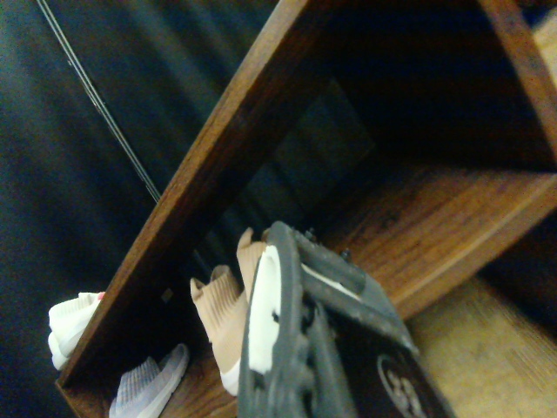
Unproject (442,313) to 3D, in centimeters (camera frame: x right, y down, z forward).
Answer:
(16.9, 11.1, 23.0)

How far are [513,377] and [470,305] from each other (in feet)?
0.196

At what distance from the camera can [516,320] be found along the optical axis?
18.6 centimetres

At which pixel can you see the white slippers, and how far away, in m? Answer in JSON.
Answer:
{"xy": [70, 327], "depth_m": 0.298}

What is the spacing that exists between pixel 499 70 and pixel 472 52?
0.60 inches

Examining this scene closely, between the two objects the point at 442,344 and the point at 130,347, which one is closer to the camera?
the point at 442,344

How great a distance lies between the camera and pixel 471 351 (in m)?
0.195

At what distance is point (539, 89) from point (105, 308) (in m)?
0.314

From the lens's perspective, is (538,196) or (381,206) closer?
(538,196)

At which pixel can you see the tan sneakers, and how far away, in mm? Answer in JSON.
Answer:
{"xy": [222, 319], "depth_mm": 193}

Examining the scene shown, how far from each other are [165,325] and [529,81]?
0.448m

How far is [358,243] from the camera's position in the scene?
0.208 meters

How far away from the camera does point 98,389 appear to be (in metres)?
0.328

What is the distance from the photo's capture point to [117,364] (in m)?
0.338

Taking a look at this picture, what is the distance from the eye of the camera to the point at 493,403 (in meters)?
0.165

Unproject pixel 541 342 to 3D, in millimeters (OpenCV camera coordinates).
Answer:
(196, 103, 166)

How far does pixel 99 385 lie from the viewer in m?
0.331

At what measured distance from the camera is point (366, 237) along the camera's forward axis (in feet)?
0.667

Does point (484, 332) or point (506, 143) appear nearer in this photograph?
point (506, 143)
